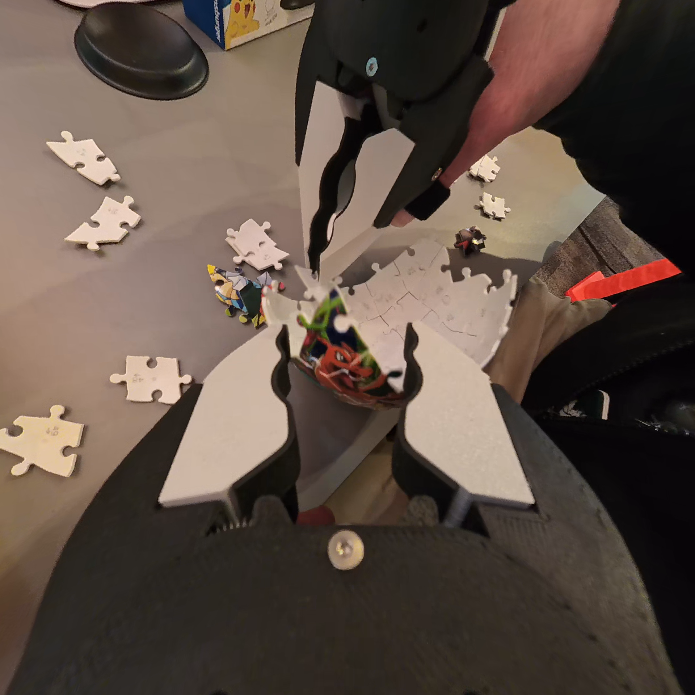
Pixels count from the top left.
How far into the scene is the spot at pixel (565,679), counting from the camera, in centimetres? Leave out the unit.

3.7

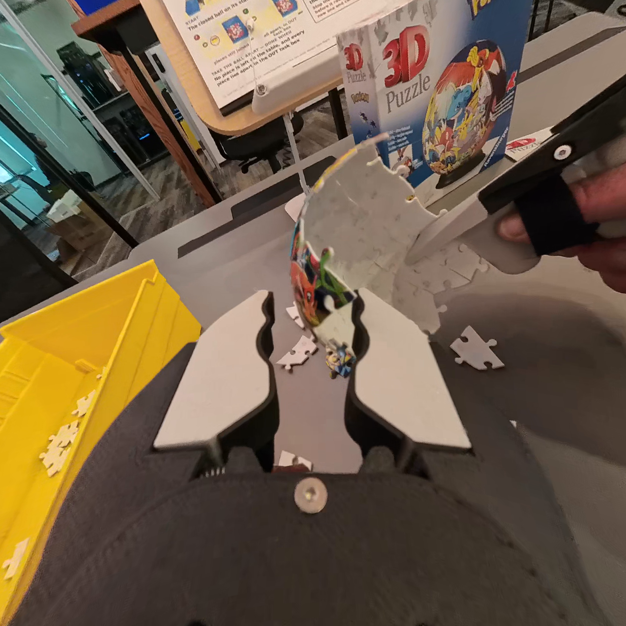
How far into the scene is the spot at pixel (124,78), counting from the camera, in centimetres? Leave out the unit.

191.0

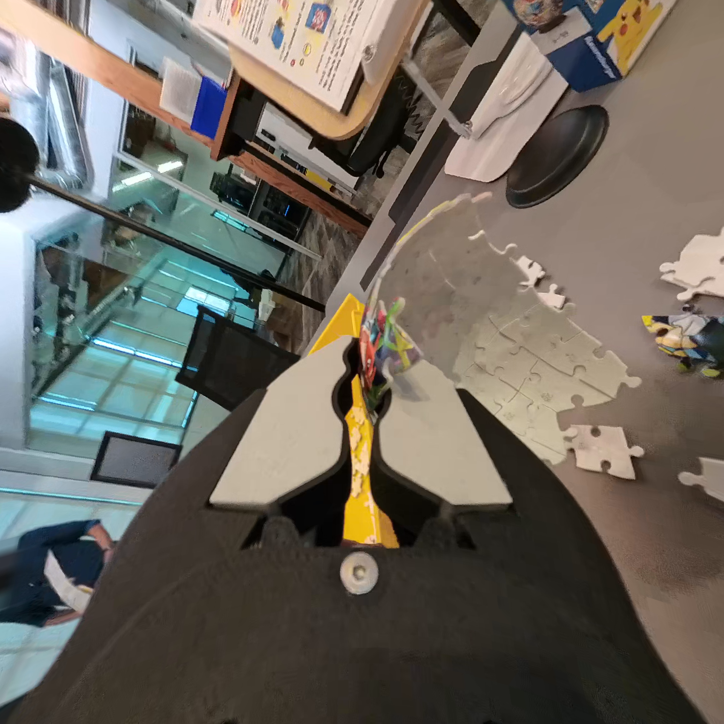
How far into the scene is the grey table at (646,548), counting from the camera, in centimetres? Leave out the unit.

15.0

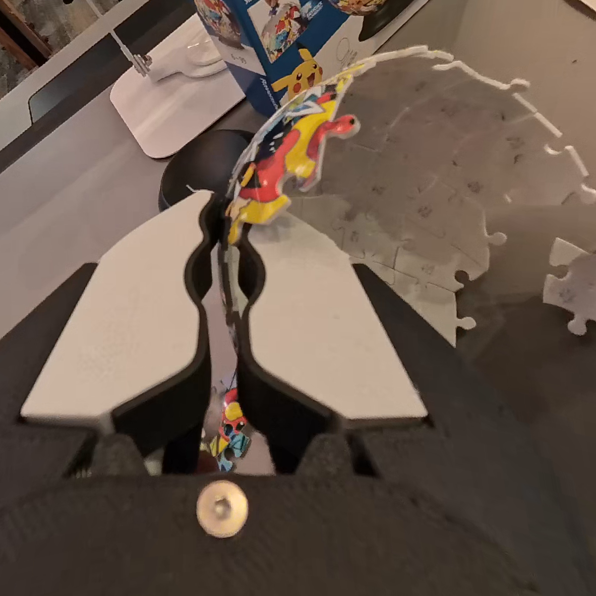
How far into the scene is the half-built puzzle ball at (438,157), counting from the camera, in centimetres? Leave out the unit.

17.9

